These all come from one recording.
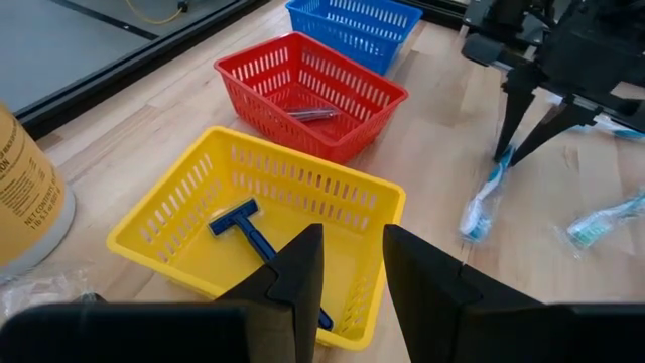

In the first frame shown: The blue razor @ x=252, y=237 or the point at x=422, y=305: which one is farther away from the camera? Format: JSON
{"value": "blue razor @ x=252, y=237"}
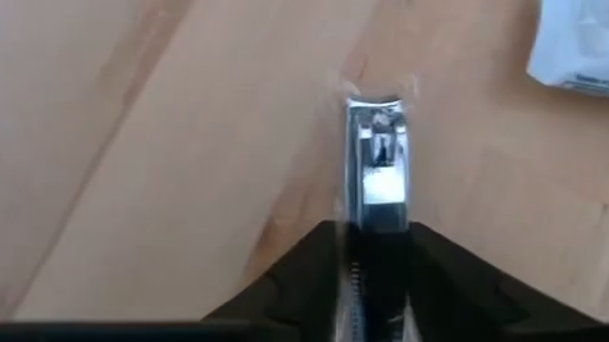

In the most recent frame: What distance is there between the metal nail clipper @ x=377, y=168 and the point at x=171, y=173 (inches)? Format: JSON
{"value_in": 2.1}
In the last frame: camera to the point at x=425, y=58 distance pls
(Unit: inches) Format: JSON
{"value_in": 4.6}
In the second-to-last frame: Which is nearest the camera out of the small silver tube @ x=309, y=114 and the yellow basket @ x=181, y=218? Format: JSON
{"value": "yellow basket"}
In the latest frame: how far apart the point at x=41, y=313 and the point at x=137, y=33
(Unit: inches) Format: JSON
{"value_in": 3.0}
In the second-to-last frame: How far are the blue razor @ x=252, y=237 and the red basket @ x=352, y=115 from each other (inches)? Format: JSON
{"value_in": 7.2}
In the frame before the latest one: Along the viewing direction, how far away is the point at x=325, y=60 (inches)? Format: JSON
{"value_in": 13.8}
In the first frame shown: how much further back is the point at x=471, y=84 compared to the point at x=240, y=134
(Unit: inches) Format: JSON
{"value_in": 7.7}
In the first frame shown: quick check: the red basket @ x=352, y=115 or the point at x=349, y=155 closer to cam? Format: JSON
{"value": "point at x=349, y=155"}
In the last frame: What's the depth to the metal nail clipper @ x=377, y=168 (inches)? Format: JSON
{"value_in": 3.8}
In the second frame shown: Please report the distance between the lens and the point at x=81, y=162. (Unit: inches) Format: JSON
{"value_in": 4.4}
